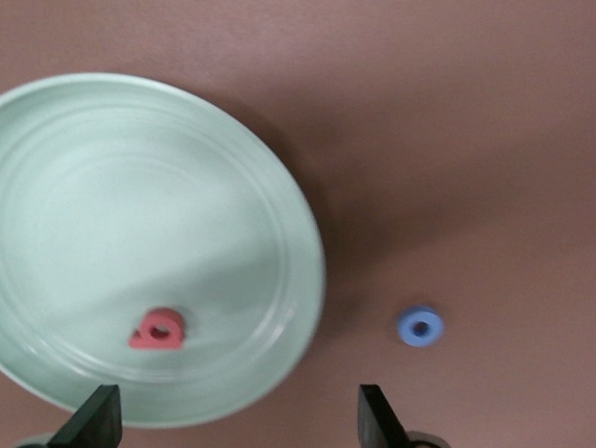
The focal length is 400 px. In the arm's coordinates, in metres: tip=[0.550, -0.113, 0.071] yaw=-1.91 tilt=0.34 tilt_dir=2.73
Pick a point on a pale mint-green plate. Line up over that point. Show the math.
Pale mint-green plate: pixel (100, 199)
Spot straight below the gripper: (250, 299)
Offset right in the image ≈ -0.076 m
Offset up in the image ≈ 0.060 m
Image right, in the arm's axes = (cos(yaw), sin(yaw)) = (cos(-1.91), sin(-1.91)) = (-0.333, -0.943)
Image up, in the arm's axes = (-sin(yaw), cos(yaw)) = (0.943, -0.333)
Move = offset right · image right + offset up · image up = -0.076 · (-0.333, -0.943) + 0.060 · (0.943, -0.333) = (0.082, 0.052) m
Goal = tip + move = (0.550, -0.113) + (0.082, 0.052) = (0.632, -0.061) m
Distance to move = √(0.082² + 0.052²) = 0.097 m
Lined up already (within 0.02 m)? 0.097 ≥ 0.02, so no
